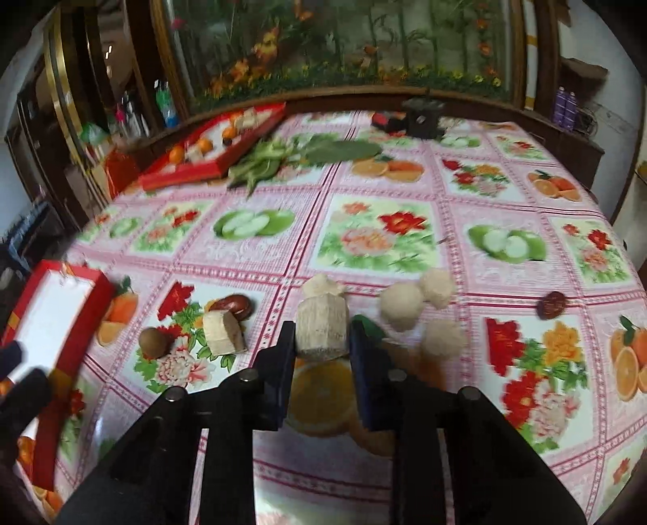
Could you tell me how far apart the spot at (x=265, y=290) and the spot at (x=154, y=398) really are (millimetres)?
106 millimetres
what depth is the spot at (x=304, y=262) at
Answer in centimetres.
17.5 centimetres
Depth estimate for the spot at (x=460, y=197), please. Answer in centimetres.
20.7 centimetres
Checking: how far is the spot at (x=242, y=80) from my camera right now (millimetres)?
886 millimetres
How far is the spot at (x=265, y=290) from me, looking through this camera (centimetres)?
16.2 centimetres
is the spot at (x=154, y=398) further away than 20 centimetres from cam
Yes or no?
no
